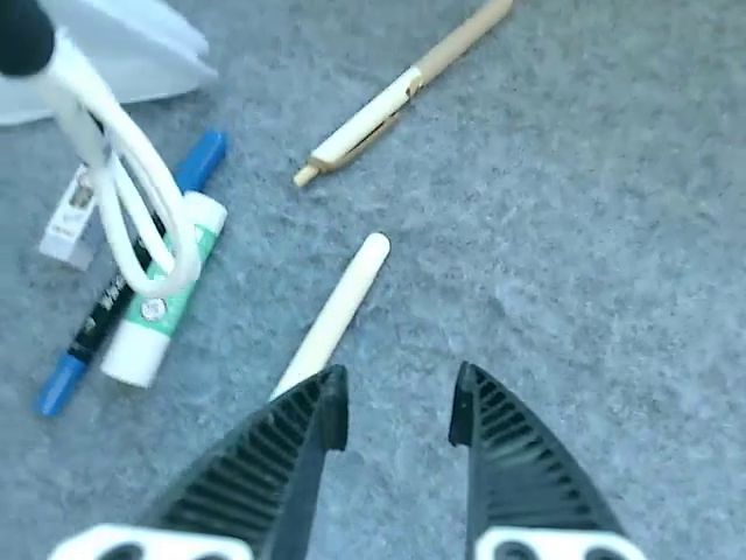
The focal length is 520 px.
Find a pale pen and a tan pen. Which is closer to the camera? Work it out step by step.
Pale pen: at (333, 312), depth ≈ 21.6 cm
Tan pen: at (401, 88), depth ≈ 24.4 cm
Depths: 21.6 < 24.4
Answer: pale pen
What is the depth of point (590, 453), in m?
0.196
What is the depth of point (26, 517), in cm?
20.8
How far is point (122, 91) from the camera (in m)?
0.253
